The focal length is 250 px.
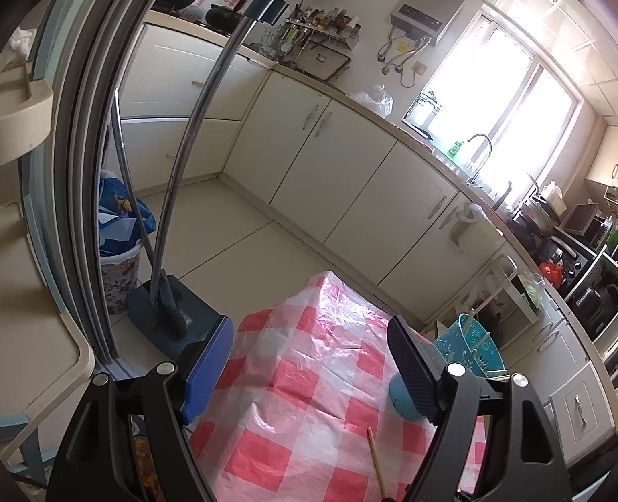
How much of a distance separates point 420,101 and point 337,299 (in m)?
1.565

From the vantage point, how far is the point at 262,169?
1.278 m

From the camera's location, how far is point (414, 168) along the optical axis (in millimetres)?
1017

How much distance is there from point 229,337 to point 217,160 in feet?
4.448

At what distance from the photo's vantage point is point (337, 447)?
0.732 ft

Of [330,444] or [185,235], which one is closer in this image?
[330,444]

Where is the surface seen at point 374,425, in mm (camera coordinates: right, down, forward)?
(91, 242, 271)

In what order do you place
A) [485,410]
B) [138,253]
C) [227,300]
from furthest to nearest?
[227,300] > [138,253] > [485,410]

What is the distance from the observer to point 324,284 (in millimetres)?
450

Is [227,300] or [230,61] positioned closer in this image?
[230,61]

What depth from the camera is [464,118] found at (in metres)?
1.269

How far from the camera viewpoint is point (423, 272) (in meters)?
1.182

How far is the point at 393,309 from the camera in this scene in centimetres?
133.9

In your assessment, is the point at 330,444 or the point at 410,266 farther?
the point at 410,266

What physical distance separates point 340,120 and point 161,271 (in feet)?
3.216

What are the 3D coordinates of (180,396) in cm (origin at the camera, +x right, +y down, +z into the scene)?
(-4.2, 4.7, 6.2)

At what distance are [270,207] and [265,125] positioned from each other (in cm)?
46.2

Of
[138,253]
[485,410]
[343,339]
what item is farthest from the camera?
[138,253]

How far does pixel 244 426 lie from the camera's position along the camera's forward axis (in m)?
0.200

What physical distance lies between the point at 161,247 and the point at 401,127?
61.83 inches

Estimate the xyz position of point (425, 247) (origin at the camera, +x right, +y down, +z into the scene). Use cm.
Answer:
(57.8, -2.0, 113.0)

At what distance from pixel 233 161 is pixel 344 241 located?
0.777m

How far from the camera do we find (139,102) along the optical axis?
571 mm
